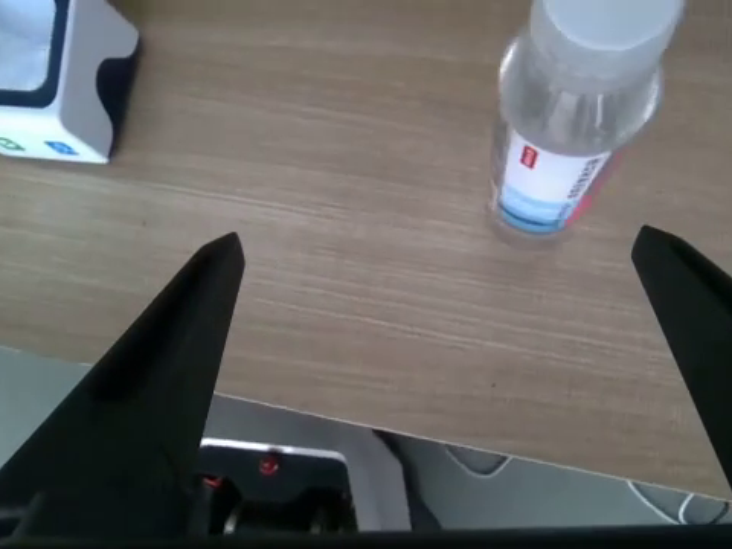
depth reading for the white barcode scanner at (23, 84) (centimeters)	35.4
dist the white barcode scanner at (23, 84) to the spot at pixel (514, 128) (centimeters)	34.3
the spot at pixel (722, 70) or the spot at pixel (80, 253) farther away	spot at pixel (80, 253)
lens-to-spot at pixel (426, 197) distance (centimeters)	35.2
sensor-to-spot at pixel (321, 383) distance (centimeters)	33.9
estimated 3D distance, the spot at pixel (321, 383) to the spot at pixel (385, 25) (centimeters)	27.7
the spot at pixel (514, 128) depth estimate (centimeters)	19.3
